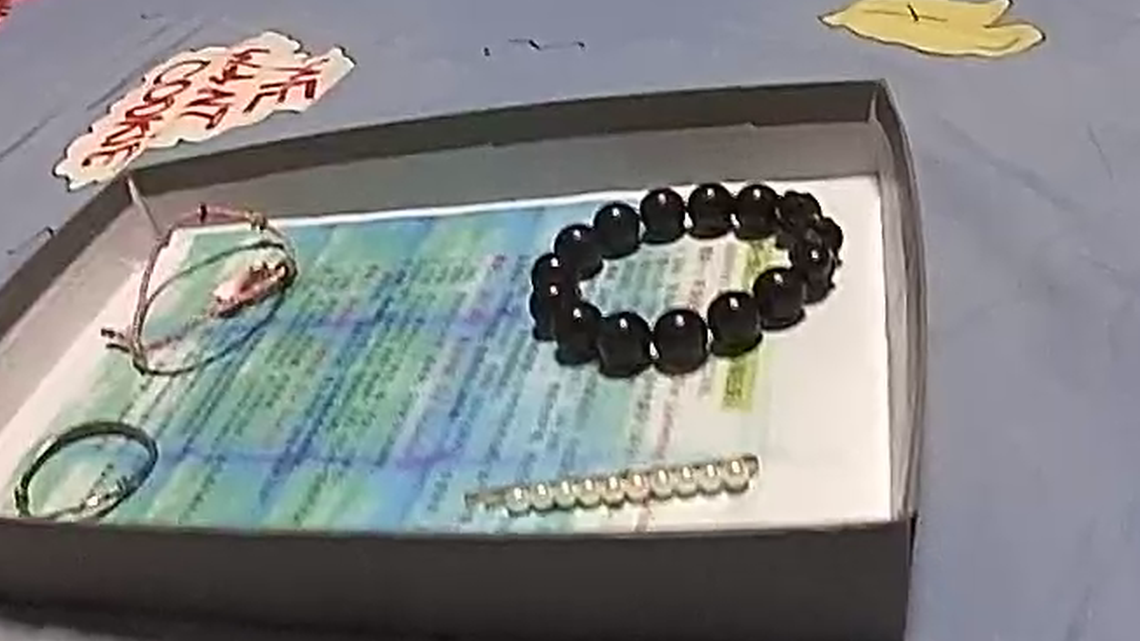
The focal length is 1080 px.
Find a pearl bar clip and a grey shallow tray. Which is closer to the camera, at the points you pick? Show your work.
Pearl bar clip: pixel (621, 488), depth ≈ 24.6 cm
Grey shallow tray: pixel (394, 580), depth ≈ 20.5 cm
Compare the depths: 20.5 < 24.6
Answer: grey shallow tray
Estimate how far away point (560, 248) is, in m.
0.322
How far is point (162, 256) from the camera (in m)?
0.373
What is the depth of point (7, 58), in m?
0.594
